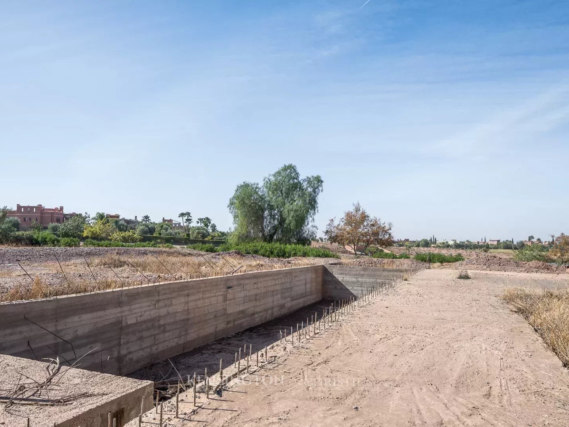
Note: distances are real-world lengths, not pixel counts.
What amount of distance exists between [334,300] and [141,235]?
30627 millimetres

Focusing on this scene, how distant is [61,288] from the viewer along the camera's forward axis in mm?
9584

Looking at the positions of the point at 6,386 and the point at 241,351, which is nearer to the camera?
the point at 6,386

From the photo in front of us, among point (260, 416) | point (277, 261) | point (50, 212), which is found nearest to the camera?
point (260, 416)

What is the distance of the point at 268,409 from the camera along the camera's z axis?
546 cm

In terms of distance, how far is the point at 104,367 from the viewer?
32.3 feet

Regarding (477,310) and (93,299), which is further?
(477,310)

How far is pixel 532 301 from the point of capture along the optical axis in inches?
511

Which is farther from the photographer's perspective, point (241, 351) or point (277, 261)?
point (277, 261)

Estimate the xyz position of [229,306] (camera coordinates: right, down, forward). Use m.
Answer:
(-1.97, 3.32, 15.07)

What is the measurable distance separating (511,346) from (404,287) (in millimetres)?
10447

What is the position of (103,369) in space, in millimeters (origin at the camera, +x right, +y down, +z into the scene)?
(-4228, 3647, 9849)

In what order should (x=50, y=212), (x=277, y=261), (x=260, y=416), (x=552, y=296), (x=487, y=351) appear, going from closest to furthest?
(x=260, y=416) < (x=487, y=351) < (x=552, y=296) < (x=277, y=261) < (x=50, y=212)

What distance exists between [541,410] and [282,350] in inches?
181

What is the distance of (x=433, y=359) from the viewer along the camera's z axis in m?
7.94

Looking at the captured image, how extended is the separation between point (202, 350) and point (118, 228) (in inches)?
1795

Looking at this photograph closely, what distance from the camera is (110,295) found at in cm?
1005

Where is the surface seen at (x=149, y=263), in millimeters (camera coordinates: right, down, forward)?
(-6059, 2267, 18927)

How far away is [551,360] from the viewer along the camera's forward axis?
7608 mm

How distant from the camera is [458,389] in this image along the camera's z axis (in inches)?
251

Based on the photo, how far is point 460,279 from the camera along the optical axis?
22.0 metres

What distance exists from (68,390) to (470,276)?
22.5 m

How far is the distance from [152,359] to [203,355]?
1.64 meters
